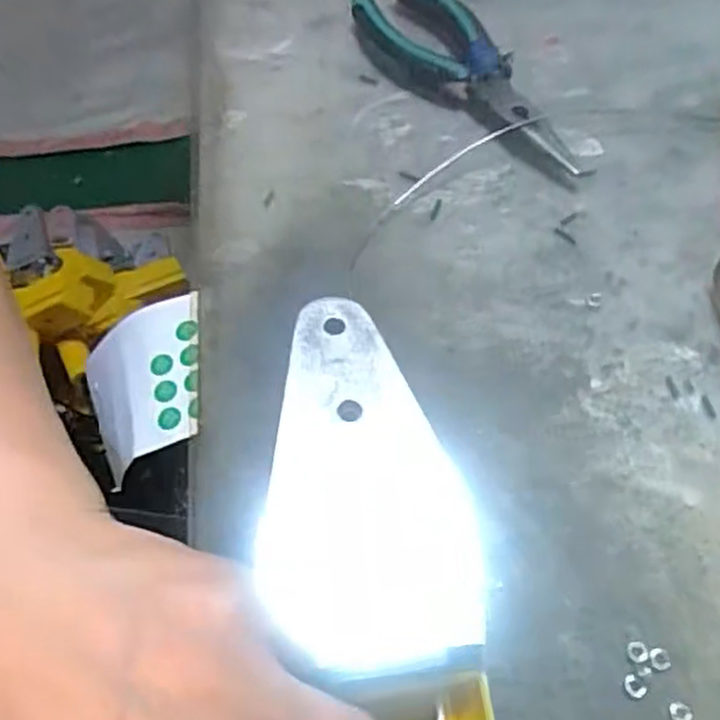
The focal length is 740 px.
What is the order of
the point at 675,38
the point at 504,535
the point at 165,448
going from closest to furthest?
the point at 504,535 → the point at 165,448 → the point at 675,38

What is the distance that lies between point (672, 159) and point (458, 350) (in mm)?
158

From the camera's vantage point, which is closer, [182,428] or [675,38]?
[182,428]

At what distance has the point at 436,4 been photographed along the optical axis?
0.403m

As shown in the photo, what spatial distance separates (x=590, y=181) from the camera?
354mm

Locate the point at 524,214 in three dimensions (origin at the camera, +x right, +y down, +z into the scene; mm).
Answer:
(77, -68, 347)

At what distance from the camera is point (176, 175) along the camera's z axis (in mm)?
1422

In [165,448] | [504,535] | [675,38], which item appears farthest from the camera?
[675,38]

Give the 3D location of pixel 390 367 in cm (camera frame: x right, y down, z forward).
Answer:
(1.1, 0.3, 27.5)

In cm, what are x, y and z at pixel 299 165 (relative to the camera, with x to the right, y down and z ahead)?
(-2.9, -9.5, 37.4)

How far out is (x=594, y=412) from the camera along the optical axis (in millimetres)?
292

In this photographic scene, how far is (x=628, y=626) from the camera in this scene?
0.248 meters

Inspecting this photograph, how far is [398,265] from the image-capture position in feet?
1.111

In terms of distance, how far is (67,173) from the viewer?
142.0 cm

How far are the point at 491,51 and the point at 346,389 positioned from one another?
20.9cm

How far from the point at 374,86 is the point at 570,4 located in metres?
0.135

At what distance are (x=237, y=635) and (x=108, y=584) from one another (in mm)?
34

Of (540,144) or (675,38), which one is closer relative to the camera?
(540,144)

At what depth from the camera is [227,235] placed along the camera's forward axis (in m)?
0.350

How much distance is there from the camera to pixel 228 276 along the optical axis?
337 mm

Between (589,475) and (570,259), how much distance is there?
0.341 feet

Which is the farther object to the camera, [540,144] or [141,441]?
[540,144]

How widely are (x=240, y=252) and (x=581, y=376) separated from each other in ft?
0.528
